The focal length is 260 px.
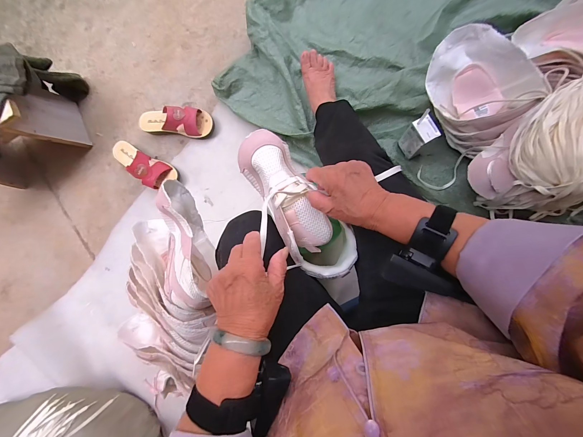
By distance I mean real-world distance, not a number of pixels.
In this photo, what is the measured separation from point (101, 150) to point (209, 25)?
51.5 cm

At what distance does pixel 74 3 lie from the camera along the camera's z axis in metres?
0.855

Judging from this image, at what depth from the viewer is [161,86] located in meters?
0.802

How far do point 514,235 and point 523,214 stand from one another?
54.3cm

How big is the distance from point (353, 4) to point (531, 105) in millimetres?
526

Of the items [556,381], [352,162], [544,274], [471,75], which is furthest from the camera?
[471,75]

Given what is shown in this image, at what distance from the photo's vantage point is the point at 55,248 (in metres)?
0.842

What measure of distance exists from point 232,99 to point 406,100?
18.60 inches

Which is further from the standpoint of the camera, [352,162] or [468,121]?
[468,121]

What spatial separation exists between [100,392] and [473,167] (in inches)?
43.59

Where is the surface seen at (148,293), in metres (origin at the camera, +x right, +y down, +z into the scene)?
(-0.249, 0.130, 0.448)

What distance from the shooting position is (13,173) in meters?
0.818

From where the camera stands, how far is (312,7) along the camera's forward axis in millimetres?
733

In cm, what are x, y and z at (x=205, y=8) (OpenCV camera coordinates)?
(-26.0, -63.6, 78.5)

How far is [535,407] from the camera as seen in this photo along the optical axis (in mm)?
152

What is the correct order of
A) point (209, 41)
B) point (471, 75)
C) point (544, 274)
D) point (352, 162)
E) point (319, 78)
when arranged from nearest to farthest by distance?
point (544, 274) → point (352, 162) → point (471, 75) → point (319, 78) → point (209, 41)

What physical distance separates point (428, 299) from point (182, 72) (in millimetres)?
887

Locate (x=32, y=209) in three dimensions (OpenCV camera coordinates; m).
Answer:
(-0.880, -0.031, 0.877)

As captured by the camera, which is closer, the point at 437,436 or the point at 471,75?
the point at 437,436

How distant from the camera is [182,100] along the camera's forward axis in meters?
0.795

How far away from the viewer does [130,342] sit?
19.56 inches

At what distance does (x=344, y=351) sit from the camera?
0.225m
